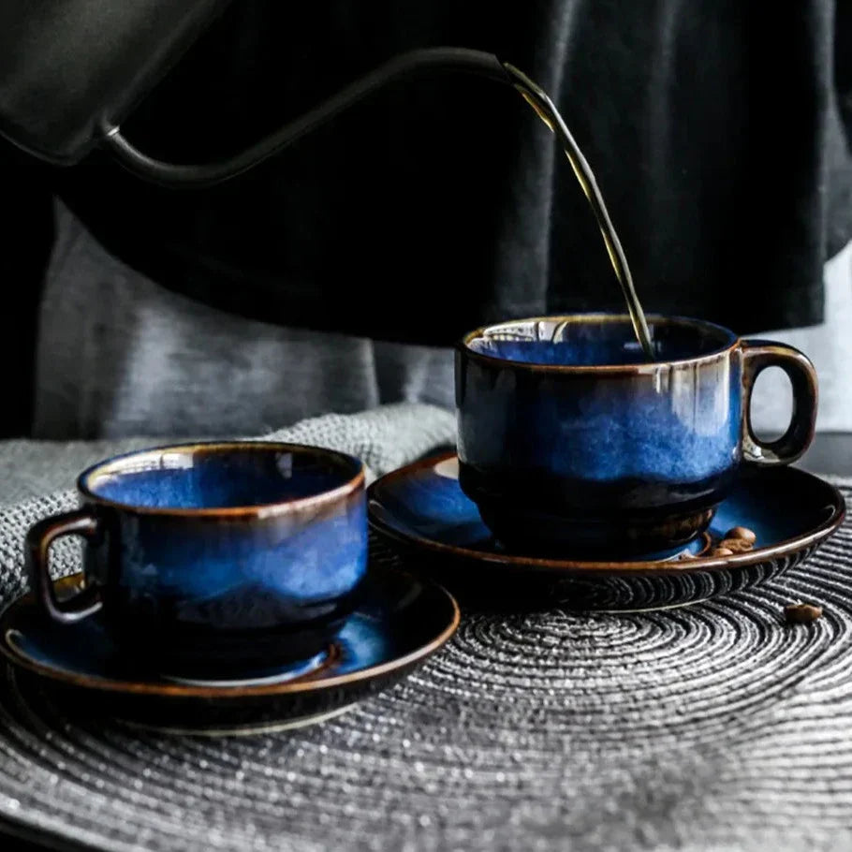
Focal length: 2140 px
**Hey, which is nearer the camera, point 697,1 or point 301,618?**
point 301,618

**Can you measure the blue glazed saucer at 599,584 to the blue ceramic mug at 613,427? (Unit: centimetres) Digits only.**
4.9

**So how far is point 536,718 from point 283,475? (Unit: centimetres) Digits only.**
10.6

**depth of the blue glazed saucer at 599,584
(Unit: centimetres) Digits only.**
66.2

